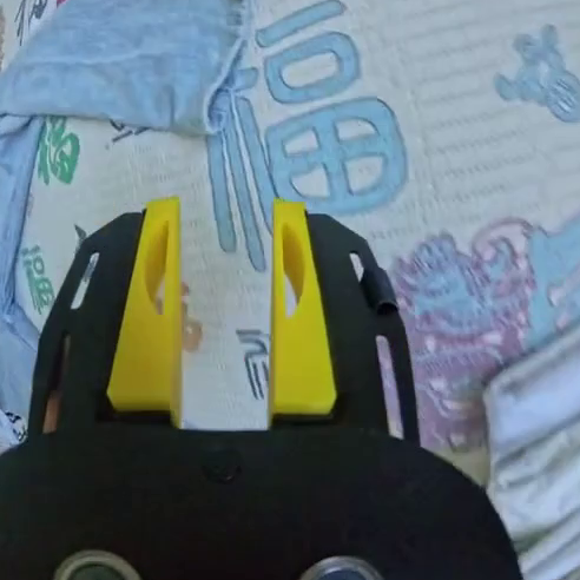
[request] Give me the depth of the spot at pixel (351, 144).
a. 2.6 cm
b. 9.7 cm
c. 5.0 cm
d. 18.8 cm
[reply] d.
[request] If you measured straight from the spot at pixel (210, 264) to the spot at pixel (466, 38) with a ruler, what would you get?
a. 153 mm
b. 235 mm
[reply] b.
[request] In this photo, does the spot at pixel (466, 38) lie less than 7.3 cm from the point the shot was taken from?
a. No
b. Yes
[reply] a.
